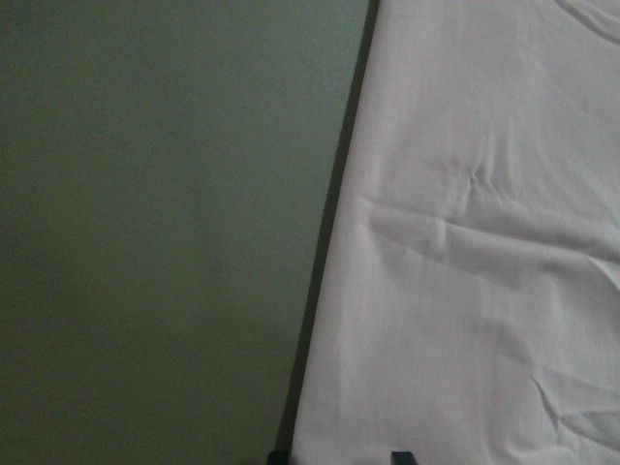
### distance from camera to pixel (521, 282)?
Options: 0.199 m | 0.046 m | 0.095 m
0.199 m

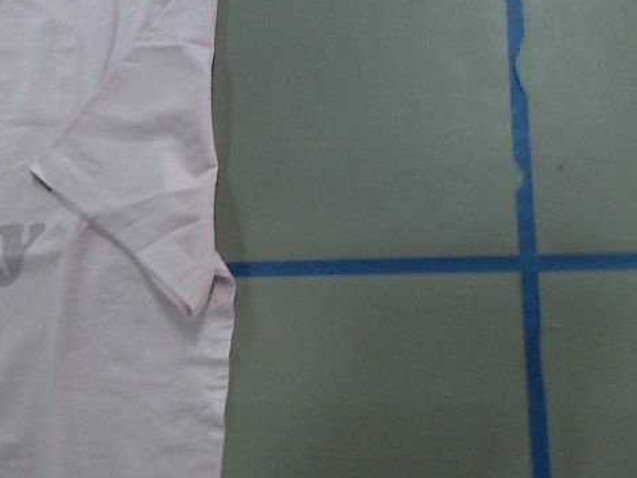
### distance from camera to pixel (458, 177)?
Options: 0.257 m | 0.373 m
0.373 m

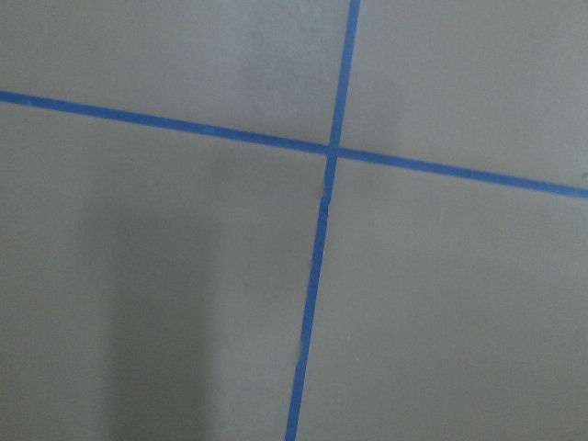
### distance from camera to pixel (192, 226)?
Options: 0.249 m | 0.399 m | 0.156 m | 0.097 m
0.399 m

